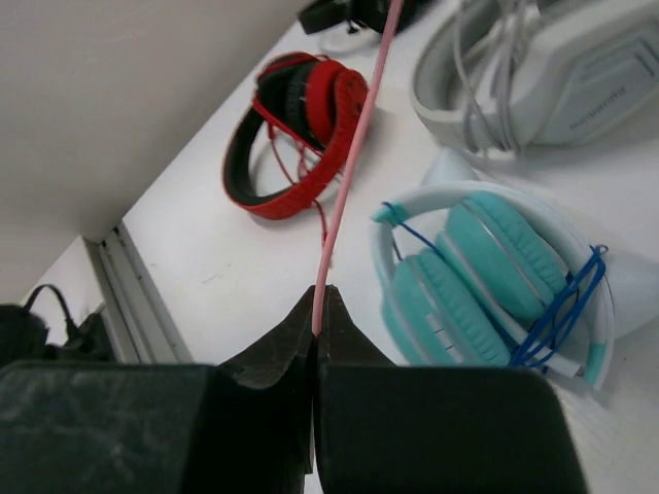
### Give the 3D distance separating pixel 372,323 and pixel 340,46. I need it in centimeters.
around 39.0 cm

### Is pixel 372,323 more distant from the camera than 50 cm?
no

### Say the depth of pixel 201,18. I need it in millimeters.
around 609 mm

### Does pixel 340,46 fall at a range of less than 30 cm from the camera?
no

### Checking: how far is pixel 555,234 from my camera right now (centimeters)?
around 23.1 cm

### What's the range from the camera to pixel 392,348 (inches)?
around 12.0 in

